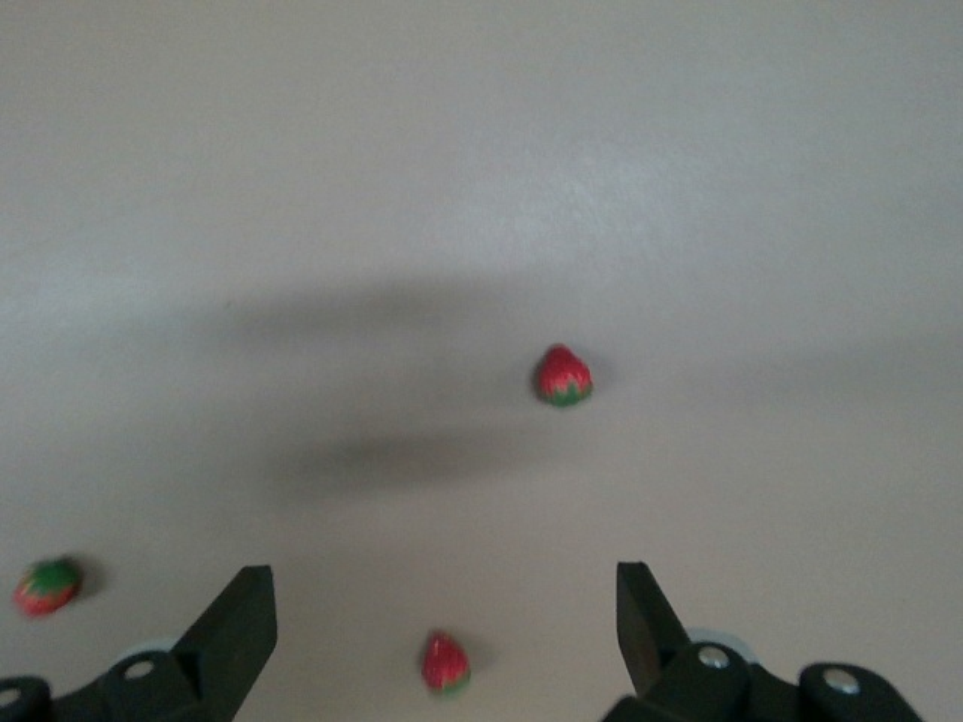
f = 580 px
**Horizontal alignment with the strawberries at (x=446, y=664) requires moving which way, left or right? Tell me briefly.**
Left, as far as I can tell.

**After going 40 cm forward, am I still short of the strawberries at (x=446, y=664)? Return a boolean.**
false

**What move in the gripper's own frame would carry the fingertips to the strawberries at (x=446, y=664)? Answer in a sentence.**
Move the gripper 1.3 cm to the left, 16.3 cm down and 20.1 cm forward.

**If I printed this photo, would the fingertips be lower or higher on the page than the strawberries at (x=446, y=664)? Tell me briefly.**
In the photo, the fingertips appear higher than the strawberries at (x=446, y=664).

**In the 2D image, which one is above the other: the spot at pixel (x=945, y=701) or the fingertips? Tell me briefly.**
In the 2D image, the fingertips are above the spot at pixel (x=945, y=701).

